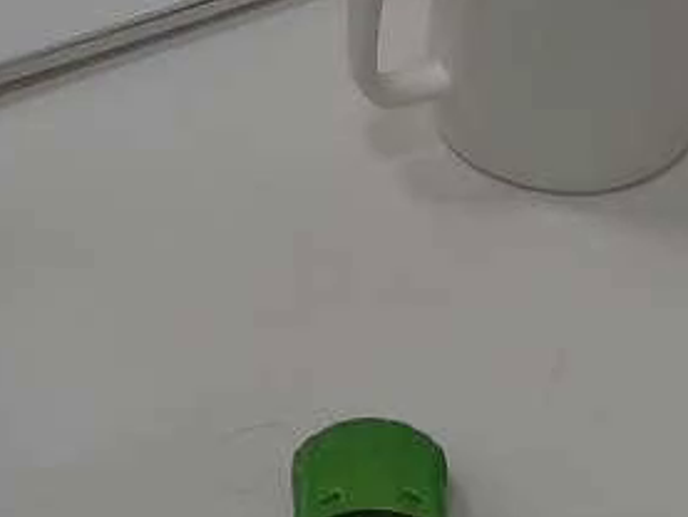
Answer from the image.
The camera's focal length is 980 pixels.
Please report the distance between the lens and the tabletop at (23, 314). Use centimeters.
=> About 28.6 cm
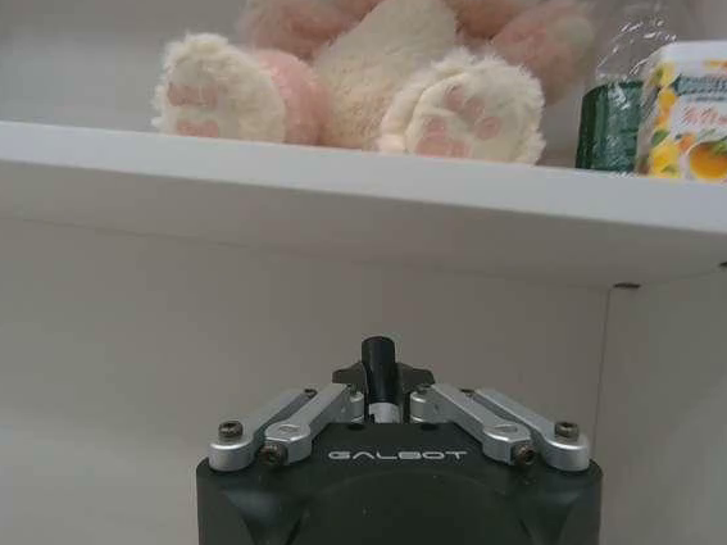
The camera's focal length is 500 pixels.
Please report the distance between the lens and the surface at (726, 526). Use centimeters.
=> About 22.0 cm
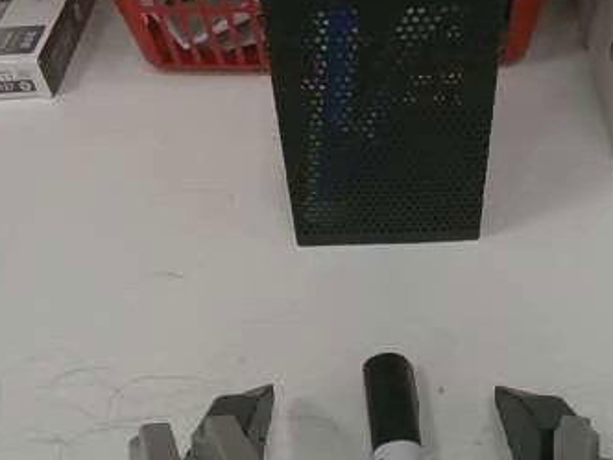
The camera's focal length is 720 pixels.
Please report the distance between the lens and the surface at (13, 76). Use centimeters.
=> About 37.0 cm
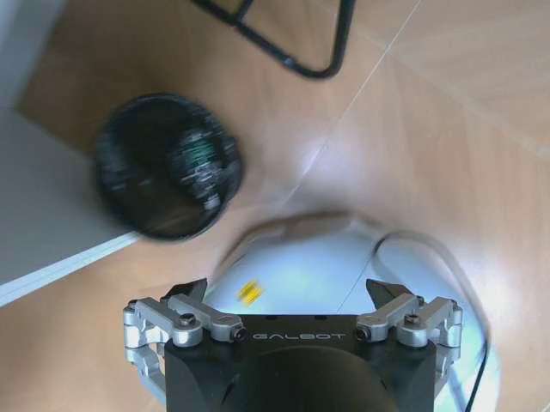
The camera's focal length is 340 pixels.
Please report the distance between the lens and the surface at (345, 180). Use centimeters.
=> About 77.0 cm
